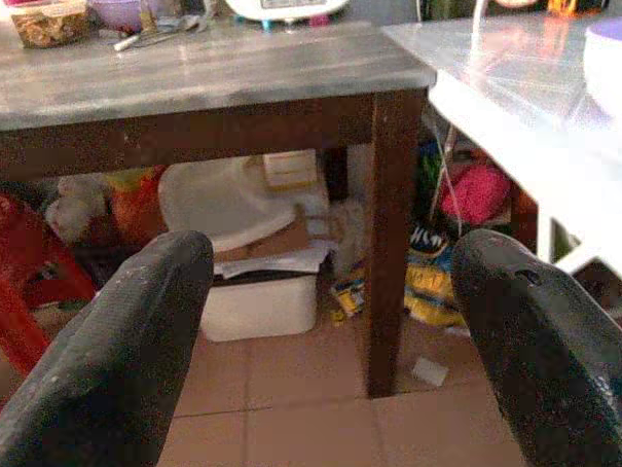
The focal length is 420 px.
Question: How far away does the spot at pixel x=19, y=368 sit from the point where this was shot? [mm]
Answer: approximately 732 millimetres

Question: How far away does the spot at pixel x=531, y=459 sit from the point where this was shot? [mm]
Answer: approximately 70 millimetres

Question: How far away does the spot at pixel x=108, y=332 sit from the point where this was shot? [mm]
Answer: approximately 61 millimetres

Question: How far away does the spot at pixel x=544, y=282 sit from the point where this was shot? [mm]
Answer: approximately 73 millimetres

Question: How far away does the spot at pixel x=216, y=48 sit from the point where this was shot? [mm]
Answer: approximately 628 millimetres

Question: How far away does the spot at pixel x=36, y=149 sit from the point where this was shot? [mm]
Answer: approximately 464 millimetres

